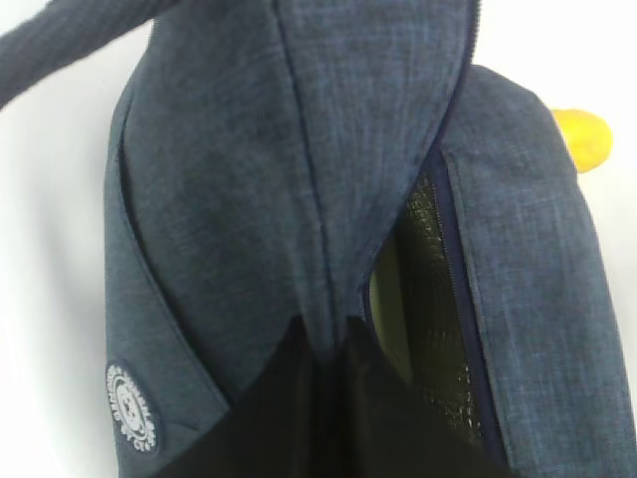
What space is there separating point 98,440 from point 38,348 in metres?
0.062

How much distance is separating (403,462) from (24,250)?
265 mm

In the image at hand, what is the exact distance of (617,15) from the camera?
0.414 meters

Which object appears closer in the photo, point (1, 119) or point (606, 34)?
point (1, 119)

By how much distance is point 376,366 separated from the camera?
0.085m

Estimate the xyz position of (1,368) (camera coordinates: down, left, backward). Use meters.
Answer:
(0.078, 0.168, -0.262)

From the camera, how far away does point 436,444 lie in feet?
0.220

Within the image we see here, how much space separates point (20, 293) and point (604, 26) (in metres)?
0.469

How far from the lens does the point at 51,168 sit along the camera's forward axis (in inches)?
10.70

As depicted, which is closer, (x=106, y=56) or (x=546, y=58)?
(x=106, y=56)

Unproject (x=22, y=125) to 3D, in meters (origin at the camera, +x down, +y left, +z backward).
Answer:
(-0.052, 0.160, -0.267)

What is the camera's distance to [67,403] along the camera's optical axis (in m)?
0.273

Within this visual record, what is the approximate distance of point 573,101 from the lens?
401 mm

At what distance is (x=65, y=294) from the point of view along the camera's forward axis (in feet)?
0.897

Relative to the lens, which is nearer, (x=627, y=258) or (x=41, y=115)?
(x=41, y=115)

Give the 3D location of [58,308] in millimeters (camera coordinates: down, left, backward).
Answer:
(47, 143, -272)

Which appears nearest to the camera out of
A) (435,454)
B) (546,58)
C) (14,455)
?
(435,454)

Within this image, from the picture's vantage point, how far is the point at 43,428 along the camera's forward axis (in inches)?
10.58

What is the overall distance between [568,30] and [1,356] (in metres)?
0.454

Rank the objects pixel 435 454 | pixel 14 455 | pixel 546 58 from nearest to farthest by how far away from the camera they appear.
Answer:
pixel 435 454 < pixel 14 455 < pixel 546 58

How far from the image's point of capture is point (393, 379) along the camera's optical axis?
82mm

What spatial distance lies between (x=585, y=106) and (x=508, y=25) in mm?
97
